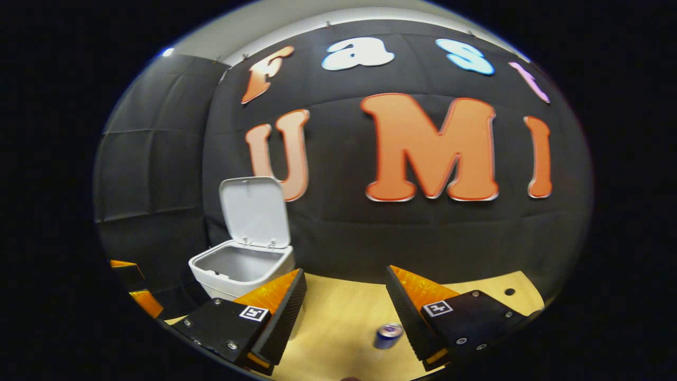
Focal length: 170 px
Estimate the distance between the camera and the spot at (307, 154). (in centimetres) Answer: about 48.2 cm
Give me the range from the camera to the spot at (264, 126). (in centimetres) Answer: about 50.6 cm
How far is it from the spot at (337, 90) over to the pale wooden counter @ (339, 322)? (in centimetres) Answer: about 85.8 cm
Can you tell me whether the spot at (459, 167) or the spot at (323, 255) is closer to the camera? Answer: the spot at (459, 167)
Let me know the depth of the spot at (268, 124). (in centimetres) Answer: about 49.9 cm
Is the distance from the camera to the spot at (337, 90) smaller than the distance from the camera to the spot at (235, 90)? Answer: yes
